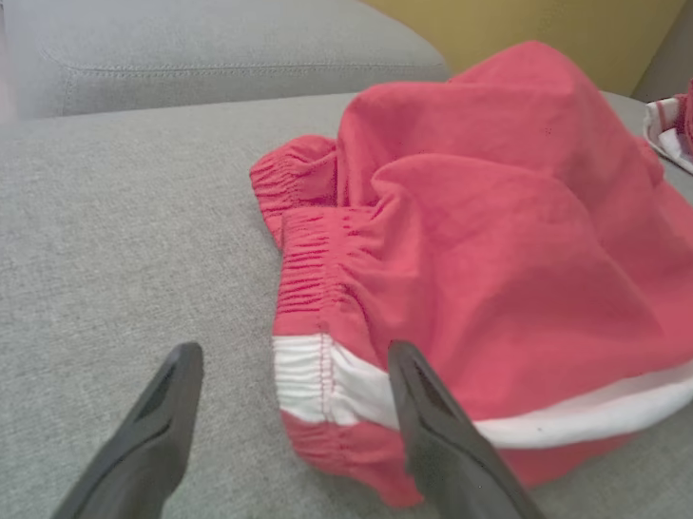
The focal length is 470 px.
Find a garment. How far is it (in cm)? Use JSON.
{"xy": [489, 235], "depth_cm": 13.9}
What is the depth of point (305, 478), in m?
0.127
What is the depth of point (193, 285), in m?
0.172
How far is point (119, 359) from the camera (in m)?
0.145
